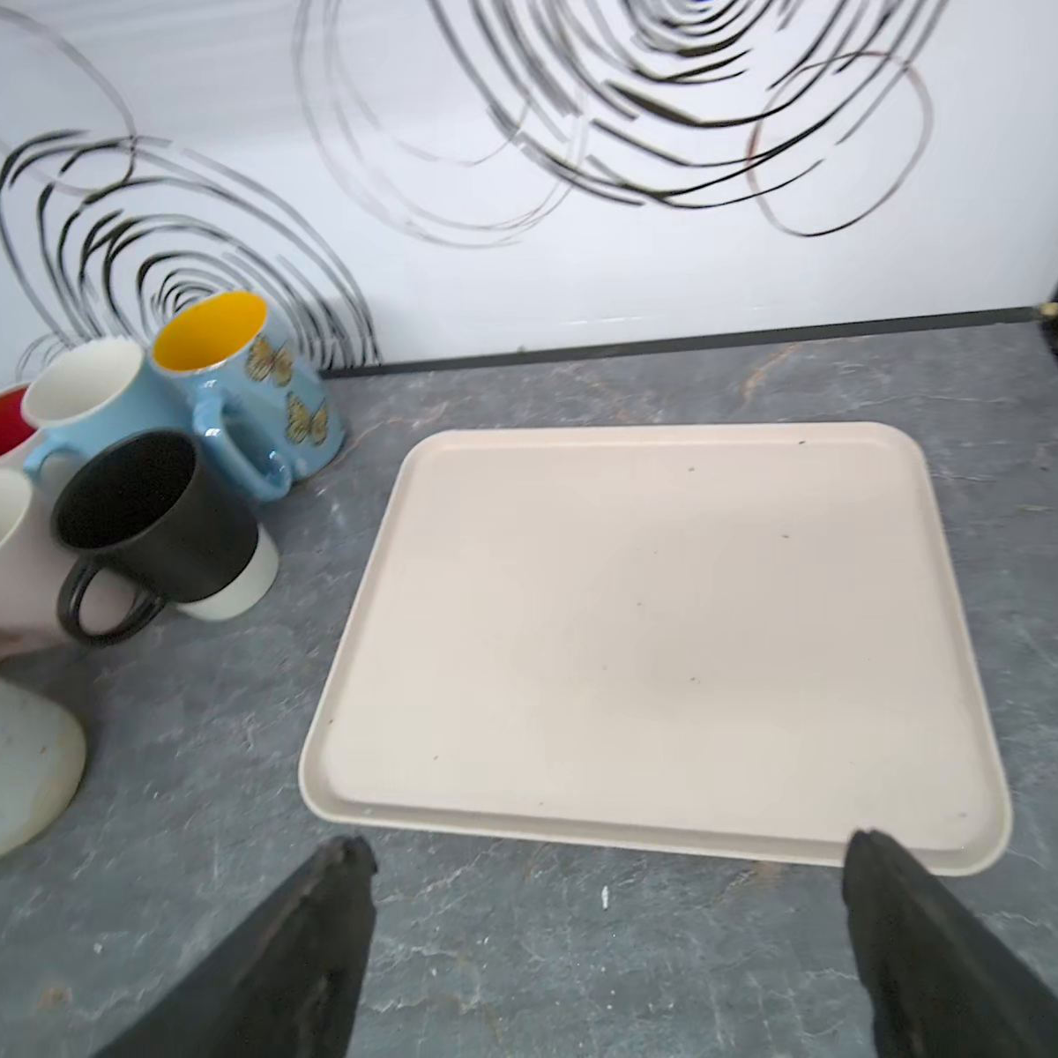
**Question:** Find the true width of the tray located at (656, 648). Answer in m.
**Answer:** 0.268 metres wide.

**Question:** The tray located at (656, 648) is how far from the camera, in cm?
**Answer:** Close to 36.4 centimetres.

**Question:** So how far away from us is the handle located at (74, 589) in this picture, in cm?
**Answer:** It's roughly 33.8 centimetres from the lens.

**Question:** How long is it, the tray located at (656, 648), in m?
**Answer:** Around 0.385 metres, longest side.

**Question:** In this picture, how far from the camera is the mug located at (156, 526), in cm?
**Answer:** The camera is 33.7 centimetres from the mug located at (156, 526).

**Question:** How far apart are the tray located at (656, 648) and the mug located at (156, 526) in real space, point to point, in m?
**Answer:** Just about 0.297 metres.

